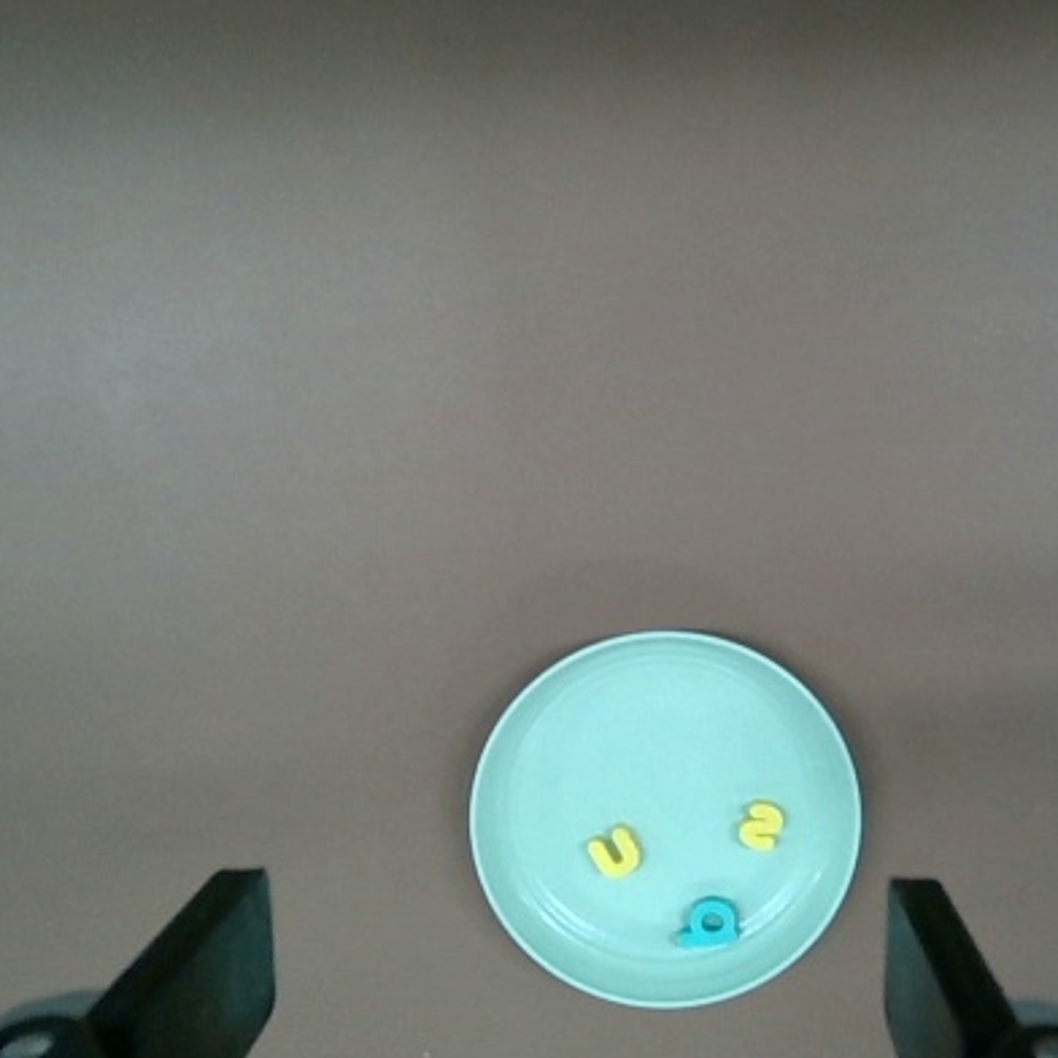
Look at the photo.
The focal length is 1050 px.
The width of the blue plate at (665, 797) is 19.5 centimeters.
The blue plate at (665, 797) is at a depth of 54.6 centimeters.
